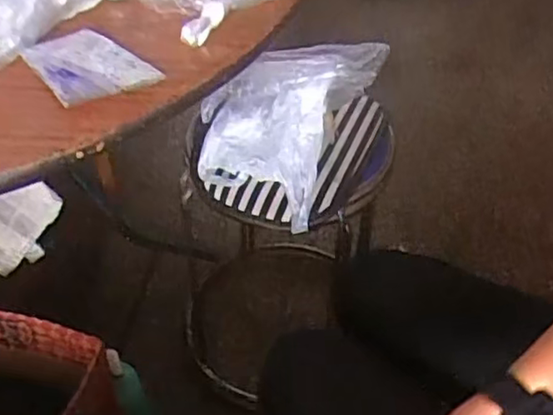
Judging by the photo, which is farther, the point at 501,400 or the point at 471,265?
the point at 471,265

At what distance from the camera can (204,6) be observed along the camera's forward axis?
1.640 ft

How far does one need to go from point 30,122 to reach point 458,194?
113.7 centimetres

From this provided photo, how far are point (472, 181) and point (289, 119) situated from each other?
0.74 m

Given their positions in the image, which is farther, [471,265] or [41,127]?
[471,265]

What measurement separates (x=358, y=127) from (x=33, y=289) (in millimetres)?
675

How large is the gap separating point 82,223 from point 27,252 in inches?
8.77

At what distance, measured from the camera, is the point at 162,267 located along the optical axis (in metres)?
1.26

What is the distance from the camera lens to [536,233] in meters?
1.43

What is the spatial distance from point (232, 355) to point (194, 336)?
0.08 meters

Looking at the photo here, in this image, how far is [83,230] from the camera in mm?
1158

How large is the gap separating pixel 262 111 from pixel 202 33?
1.092 feet

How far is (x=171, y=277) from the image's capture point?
127.6 cm

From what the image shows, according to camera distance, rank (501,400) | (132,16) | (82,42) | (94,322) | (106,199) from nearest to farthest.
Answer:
(501,400) → (82,42) → (132,16) → (106,199) → (94,322)

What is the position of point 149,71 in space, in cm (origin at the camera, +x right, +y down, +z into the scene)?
(-9.1, -9.8, 46.5)

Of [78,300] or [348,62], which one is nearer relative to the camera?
[348,62]

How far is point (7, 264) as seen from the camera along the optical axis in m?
0.90

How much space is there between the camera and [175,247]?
4.101ft

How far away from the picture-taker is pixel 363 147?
0.88 meters

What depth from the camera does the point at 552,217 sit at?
4.728ft

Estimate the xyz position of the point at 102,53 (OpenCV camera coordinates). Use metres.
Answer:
(-0.125, -0.111, 0.468)

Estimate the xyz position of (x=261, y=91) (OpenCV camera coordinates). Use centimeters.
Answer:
(-2.0, -15.0, 83.1)

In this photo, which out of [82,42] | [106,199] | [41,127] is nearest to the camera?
[41,127]
